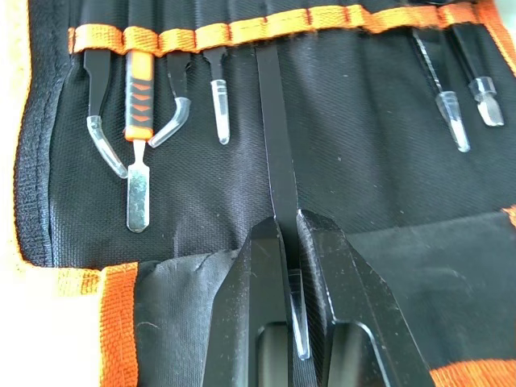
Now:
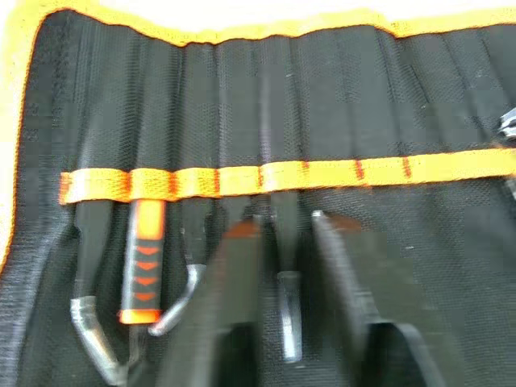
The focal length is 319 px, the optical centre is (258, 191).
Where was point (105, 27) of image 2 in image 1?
out of view
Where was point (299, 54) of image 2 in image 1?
out of view
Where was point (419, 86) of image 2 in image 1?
out of view
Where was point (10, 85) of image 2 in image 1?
out of view
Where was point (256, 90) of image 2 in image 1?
out of view
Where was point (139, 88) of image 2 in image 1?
out of view
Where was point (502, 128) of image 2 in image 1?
out of view
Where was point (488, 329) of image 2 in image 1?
[385, 124]
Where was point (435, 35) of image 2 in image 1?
out of view
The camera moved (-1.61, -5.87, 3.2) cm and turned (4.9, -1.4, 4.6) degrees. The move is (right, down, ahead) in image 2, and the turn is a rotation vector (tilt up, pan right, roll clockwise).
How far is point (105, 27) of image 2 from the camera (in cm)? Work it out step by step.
In image 1: out of view, so can't triangulate
Estimated depth ≈ 12.0 cm
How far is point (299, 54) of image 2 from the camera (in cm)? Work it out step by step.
In image 1: out of view, so can't triangulate
Estimated depth ≈ 12.1 cm
